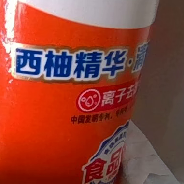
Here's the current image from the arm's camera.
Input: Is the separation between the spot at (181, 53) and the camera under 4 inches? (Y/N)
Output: N.
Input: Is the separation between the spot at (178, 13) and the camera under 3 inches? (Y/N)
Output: N.
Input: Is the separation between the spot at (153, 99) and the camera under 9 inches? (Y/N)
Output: Y.
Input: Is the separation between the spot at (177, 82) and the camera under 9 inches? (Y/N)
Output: Y.
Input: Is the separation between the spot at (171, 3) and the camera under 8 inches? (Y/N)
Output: Y.
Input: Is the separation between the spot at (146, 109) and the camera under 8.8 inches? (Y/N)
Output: Y.
